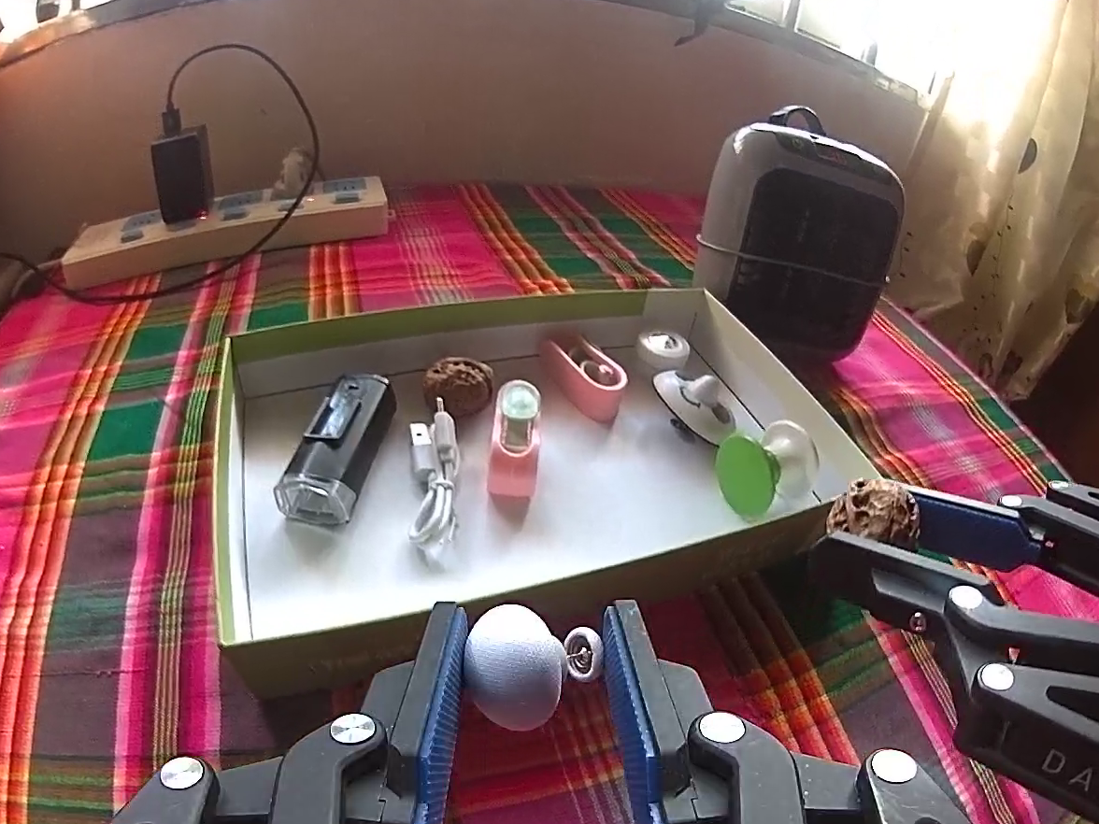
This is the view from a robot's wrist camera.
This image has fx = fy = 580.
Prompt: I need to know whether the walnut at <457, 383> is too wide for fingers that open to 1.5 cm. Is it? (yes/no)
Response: yes

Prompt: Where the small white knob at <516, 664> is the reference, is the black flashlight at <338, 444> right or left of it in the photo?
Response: left

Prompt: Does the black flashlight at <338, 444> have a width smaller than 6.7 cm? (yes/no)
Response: yes

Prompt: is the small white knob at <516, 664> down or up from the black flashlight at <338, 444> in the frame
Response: down

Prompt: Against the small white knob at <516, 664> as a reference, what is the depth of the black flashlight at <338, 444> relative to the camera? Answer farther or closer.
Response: farther

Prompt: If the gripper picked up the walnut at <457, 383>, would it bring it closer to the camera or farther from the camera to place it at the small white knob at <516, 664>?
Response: closer

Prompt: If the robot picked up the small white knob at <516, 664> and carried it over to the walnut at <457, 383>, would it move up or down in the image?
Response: up

